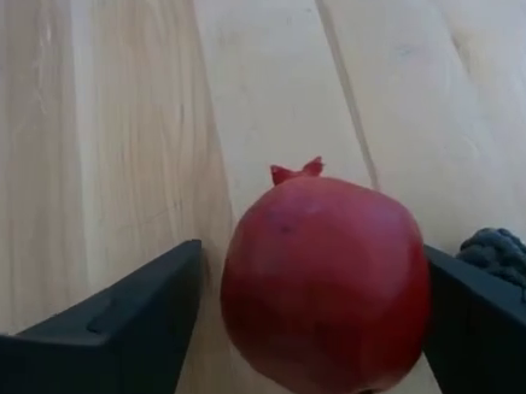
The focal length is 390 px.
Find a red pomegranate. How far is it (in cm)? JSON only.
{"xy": [323, 284], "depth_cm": 6.7}
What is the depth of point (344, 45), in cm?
13.4
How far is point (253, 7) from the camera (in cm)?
13.8
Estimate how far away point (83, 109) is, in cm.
12.5
